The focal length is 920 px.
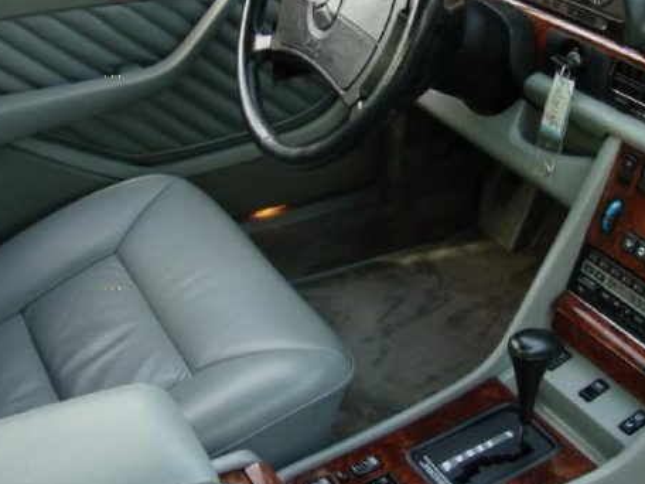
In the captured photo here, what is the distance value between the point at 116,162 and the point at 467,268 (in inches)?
36.9

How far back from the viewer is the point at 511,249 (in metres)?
2.40

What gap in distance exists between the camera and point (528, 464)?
4.80ft

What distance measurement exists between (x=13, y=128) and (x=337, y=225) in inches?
33.3

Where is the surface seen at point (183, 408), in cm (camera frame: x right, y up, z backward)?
(-19, -23, -129)

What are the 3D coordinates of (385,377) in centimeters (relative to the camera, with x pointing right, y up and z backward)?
(15, -31, -211)

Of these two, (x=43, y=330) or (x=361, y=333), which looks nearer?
(x=43, y=330)

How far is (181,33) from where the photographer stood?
212cm

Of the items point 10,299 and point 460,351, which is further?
point 460,351

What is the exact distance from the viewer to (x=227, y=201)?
2.29 meters

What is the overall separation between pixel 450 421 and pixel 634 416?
0.30 meters

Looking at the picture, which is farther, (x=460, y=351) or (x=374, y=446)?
(x=460, y=351)

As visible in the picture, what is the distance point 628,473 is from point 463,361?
2.56 ft

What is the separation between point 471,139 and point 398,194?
554 millimetres

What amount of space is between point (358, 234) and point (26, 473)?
1.63 meters

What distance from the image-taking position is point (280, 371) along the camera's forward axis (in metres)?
1.35

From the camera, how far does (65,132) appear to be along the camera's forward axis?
2027 millimetres

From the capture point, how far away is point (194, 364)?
56.7 inches

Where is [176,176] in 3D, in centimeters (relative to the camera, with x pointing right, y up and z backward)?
(-32, 14, -202)

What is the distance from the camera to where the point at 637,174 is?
4.85 feet

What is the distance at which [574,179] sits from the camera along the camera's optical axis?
163cm
